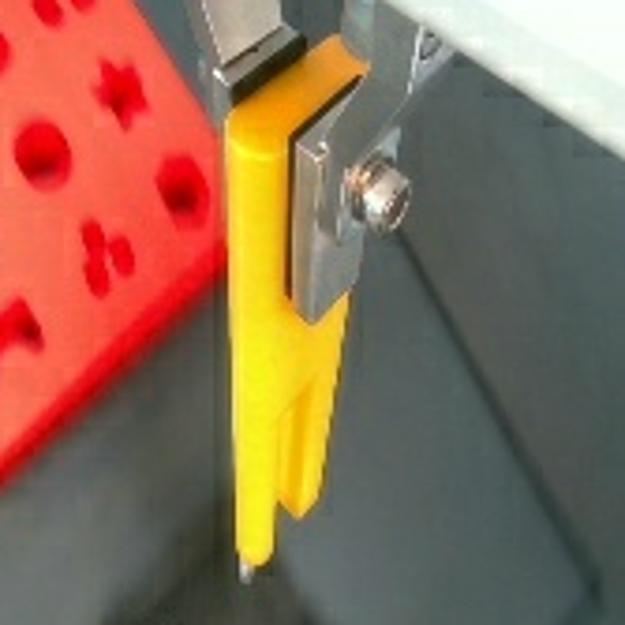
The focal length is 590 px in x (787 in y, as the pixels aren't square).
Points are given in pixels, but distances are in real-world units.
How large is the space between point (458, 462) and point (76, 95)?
35.7cm

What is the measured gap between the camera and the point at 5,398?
1.097 ft

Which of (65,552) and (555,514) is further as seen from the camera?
(555,514)

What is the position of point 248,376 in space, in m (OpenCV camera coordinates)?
(-0.017, 0.013, 0.158)

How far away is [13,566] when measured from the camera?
35.4 cm

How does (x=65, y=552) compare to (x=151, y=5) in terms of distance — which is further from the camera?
(x=151, y=5)

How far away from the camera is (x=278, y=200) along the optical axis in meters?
0.125

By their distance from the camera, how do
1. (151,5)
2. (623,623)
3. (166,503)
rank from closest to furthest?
(166,503) < (623,623) < (151,5)

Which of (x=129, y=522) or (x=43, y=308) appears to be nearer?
(x=43, y=308)

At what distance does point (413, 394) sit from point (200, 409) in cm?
17.5

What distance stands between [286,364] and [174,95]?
0.310 metres

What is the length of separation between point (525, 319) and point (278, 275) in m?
0.385

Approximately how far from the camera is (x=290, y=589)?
1.317 ft

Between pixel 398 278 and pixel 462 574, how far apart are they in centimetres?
18.6

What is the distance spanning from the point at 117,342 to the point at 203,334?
8.3 cm

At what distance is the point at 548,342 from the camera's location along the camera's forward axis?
18.75 inches

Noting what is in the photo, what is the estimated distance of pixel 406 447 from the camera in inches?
18.38

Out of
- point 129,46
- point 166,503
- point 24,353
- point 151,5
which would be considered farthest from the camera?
point 151,5

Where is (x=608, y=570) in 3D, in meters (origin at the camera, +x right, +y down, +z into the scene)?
(0.237, 0.156, 0.478)

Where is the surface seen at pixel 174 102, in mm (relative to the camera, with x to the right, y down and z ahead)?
(-101, -114, 423)

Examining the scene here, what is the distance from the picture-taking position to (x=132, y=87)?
42.5cm

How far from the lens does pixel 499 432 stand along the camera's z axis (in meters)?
0.498

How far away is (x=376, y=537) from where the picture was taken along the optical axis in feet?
1.442
